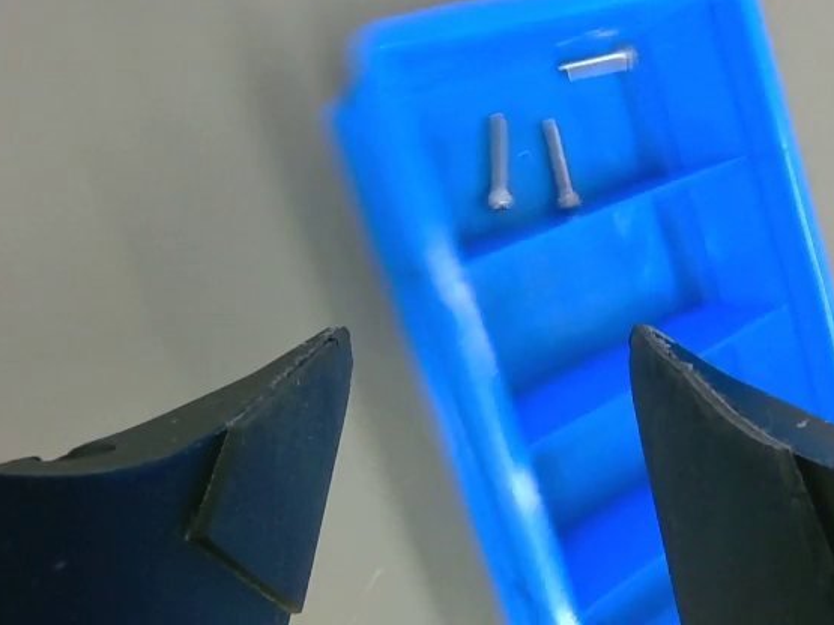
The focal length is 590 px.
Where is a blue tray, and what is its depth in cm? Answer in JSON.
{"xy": [691, 241], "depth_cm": 35.7}
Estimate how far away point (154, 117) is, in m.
0.242
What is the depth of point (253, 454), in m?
0.090
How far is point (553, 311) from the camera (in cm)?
31.8
